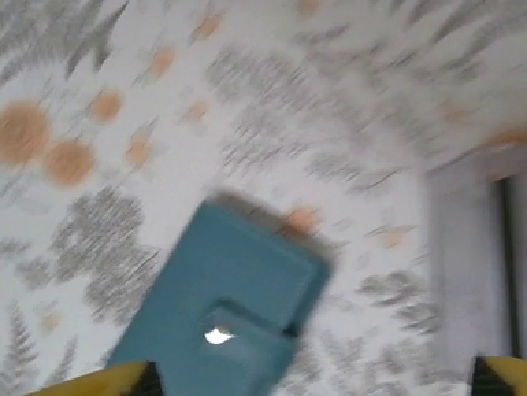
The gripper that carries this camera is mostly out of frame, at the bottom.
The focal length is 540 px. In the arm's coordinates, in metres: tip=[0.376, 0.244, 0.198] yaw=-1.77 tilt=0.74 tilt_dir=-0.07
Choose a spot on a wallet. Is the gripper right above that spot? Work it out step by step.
Wallet: pixel (221, 318)
Spot straight below the gripper: (357, 358)
Offset right in the picture ≈ -0.064 m
Offset up in the picture ≈ 0.020 m
Picture right, in the arm's axes = (cos(yaw), sin(yaw)) = (cos(-1.77), sin(-1.77)) = (-0.198, -0.980)
Picture up, in the arm's axes = (-sin(yaw), cos(yaw)) = (0.980, -0.198)
Move = offset right × picture right + offset up × picture up = -0.064 × (-0.198, -0.980) + 0.020 × (0.980, -0.198) = (0.032, 0.059) m
Target = tip + move = (0.376, 0.244) + (0.032, 0.059) = (0.408, 0.303) m
Length of the move = √(0.032² + 0.059²) = 0.067 m
Lined up (within 0.02 m)? 0.067 ≥ 0.02, so no
